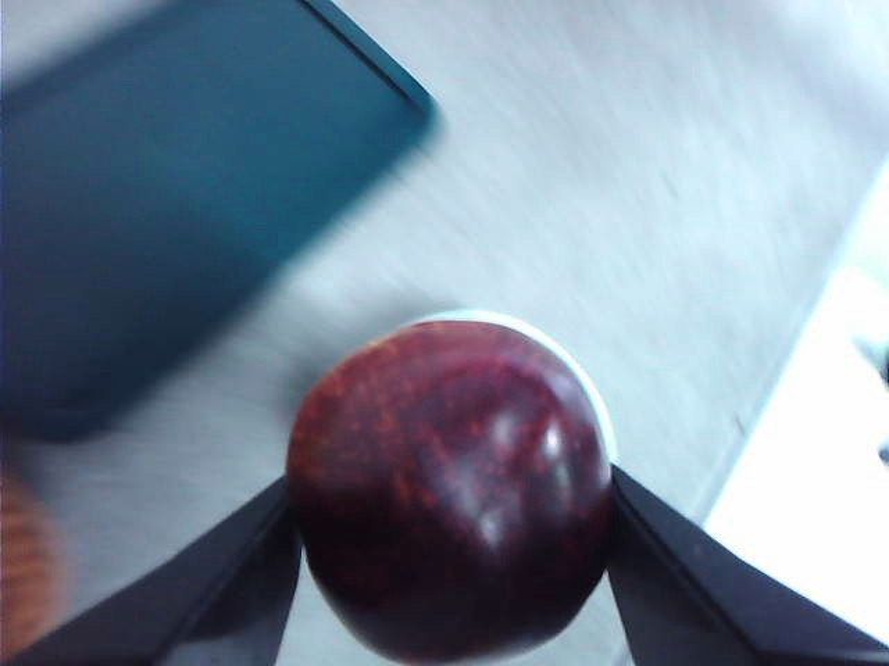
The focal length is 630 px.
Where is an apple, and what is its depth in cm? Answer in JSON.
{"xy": [449, 471], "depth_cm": 10.0}
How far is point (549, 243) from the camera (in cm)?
37.7
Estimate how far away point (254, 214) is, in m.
0.323
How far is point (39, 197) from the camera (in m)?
0.295
